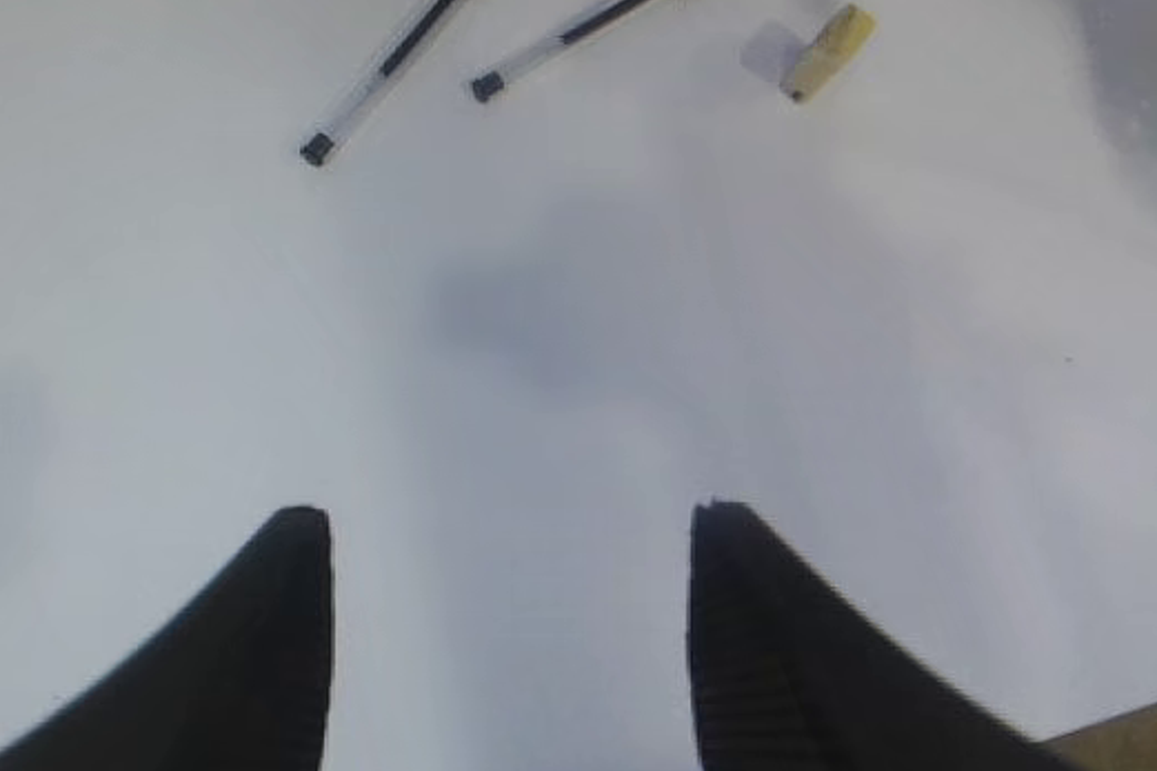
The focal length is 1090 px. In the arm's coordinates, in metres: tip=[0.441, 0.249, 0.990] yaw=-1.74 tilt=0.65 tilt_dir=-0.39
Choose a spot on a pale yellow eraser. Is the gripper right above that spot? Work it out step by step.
Pale yellow eraser: pixel (844, 36)
Where the gripper would land: (386, 583)
Error right in the picture: about 0.143 m
Error up in the picture: about 0.177 m
Picture right, in the arm's axes = (cos(yaw), sin(yaw)) = (cos(-1.74), sin(-1.74)) = (-0.168, -0.986)
Picture up, in the arm's axes = (-sin(yaw), cos(yaw)) = (0.986, -0.168)
Move = error right * picture right + error up * picture up = 0.143 * (-0.168, -0.986) + 0.177 * (0.986, -0.168) = (0.150, -0.171) m
Goal = tip + move = (0.441, 0.249) + (0.150, -0.171) = (0.591, 0.078) m
Length of the move = sqrt(0.150^2 + (-0.171)^2) = 0.227 m
Lined up (within 0.02 m)? 0.227 >= 0.02, so no
